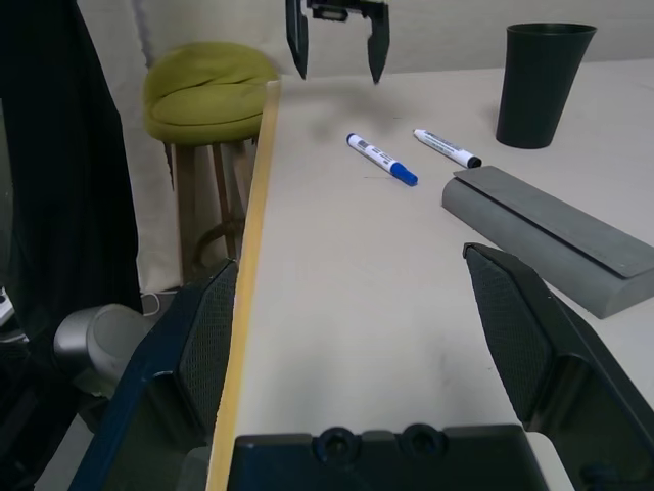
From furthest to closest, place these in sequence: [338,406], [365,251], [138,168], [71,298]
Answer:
[138,168] > [71,298] > [365,251] > [338,406]

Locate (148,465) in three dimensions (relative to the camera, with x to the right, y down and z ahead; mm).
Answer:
(-32, 42, 75)

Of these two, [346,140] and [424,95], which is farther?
[424,95]

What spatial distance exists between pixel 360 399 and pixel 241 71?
38.33 inches

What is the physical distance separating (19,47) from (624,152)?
2.162ft

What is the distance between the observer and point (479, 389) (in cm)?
20.6

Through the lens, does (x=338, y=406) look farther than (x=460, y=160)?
No

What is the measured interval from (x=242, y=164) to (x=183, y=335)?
0.928 metres

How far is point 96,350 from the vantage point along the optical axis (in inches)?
13.61

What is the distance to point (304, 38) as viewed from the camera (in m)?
0.375

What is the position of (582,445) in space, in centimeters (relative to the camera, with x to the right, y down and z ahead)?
(5.1, 3.9, 7.7)

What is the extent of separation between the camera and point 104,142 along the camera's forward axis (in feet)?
1.939

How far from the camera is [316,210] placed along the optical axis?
1.192 ft

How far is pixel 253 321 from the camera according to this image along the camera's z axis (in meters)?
0.254

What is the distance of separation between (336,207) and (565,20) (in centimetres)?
96.6

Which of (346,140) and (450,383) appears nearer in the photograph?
(450,383)

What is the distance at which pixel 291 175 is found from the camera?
1.390 ft

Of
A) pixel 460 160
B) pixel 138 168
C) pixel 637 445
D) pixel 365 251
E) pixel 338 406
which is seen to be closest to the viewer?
pixel 637 445

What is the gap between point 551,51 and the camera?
38.8cm

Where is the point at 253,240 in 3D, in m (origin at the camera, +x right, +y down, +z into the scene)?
(-0.055, -0.003, 0.329)

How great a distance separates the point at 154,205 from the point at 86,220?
75.6 centimetres

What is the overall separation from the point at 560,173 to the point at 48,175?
586mm

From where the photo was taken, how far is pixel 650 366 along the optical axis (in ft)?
0.695
